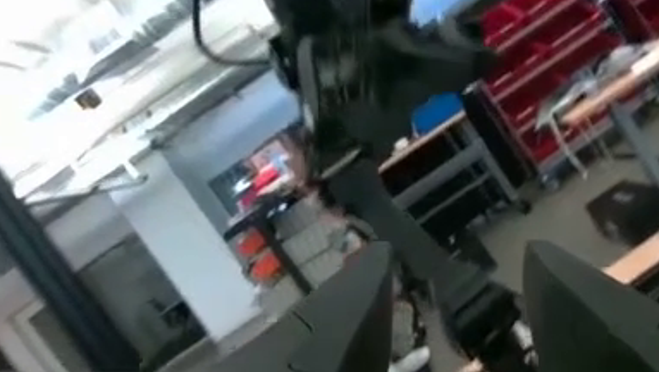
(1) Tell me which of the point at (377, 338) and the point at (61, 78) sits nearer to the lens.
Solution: The point at (377, 338).
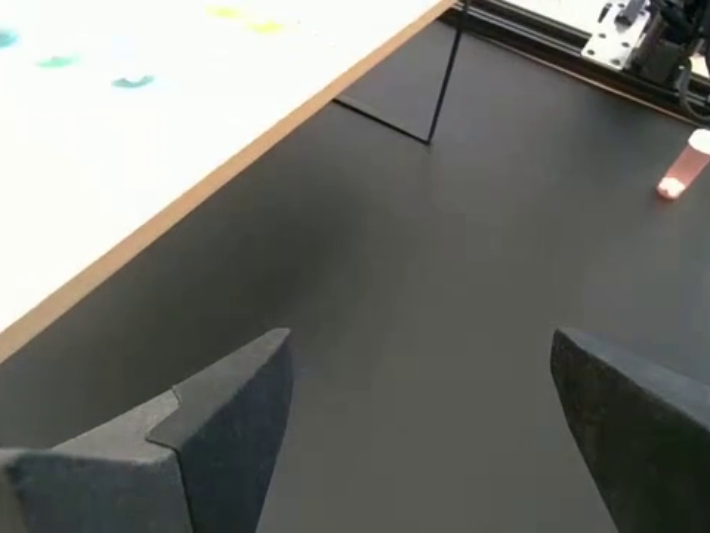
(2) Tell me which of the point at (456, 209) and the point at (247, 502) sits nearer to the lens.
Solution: The point at (247, 502).
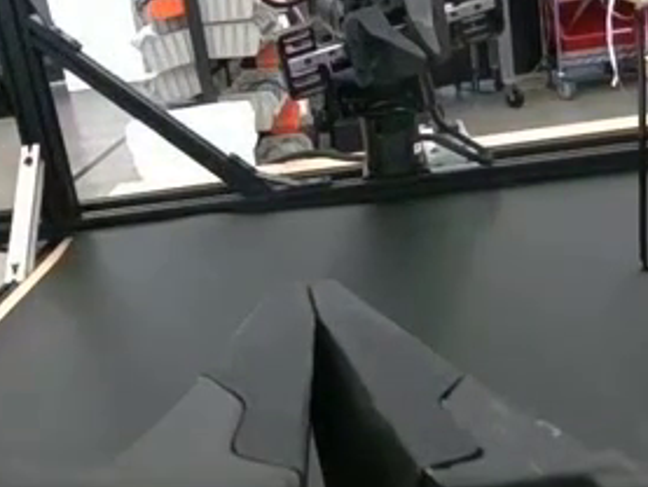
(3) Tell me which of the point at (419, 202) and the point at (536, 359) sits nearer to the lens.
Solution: The point at (536, 359).
